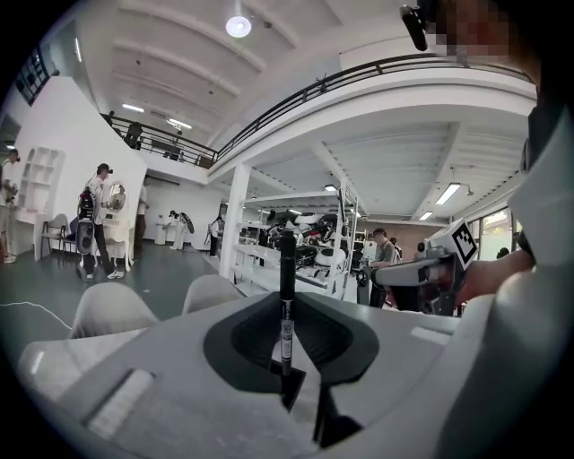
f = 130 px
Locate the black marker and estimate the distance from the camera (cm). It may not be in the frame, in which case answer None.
[287, 270], 10 cm

